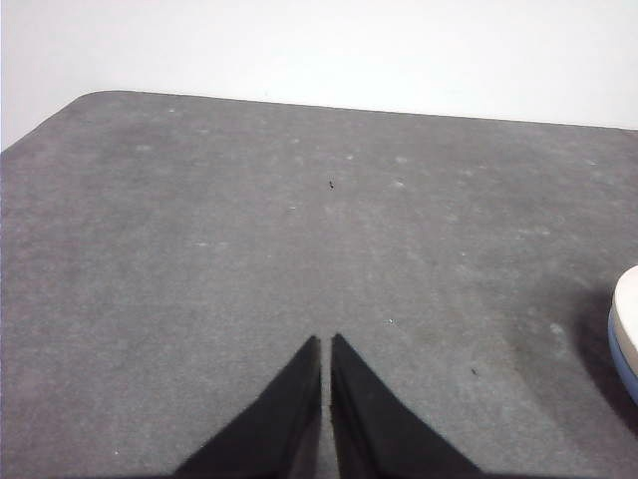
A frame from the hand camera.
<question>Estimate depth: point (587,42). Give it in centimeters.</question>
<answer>The depth is 65.9 cm.</answer>
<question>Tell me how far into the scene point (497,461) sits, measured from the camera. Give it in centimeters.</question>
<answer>It's 22.9 cm away.</answer>
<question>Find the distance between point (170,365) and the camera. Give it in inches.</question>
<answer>About 10.2 in from the camera.</answer>
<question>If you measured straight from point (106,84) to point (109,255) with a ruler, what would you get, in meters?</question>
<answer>Around 0.432 m.</answer>
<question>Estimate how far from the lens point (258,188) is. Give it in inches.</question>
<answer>I'd estimate 17.9 in.</answer>
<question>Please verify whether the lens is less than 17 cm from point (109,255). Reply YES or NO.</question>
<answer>NO</answer>
